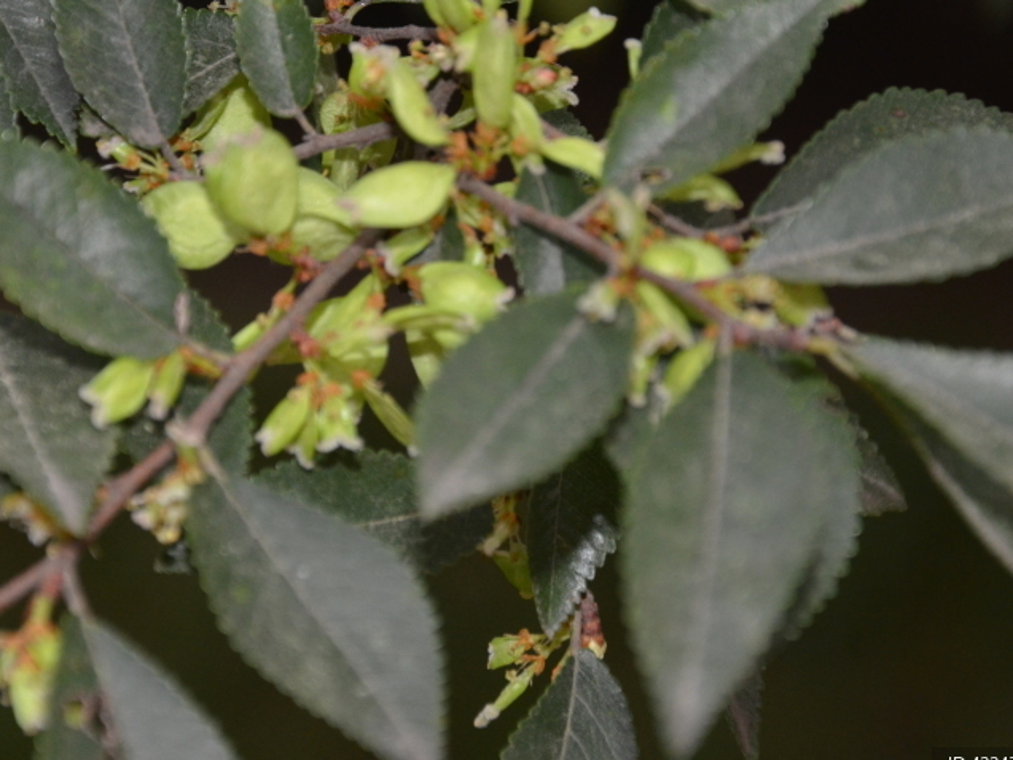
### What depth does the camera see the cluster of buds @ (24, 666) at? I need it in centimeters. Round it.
17 cm

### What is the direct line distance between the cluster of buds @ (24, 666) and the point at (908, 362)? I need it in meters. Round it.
0.08 m

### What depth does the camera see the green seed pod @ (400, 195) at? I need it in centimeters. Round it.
17 cm

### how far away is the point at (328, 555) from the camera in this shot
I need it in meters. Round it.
0.17 m

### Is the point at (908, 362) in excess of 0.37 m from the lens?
No

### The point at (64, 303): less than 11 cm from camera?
No

